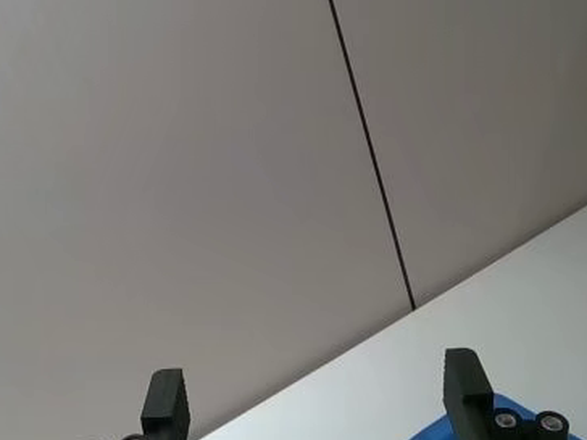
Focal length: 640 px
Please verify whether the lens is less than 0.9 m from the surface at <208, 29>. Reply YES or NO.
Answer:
YES.
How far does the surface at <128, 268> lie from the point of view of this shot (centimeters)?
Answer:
About 48.3 cm.
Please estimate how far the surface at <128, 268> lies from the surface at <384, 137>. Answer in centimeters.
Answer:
About 24.5 cm.
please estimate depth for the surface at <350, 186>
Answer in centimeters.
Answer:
About 55.6 cm.
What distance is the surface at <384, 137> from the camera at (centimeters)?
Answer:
About 56.2 cm.
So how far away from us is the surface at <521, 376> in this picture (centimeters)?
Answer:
About 48.7 cm.
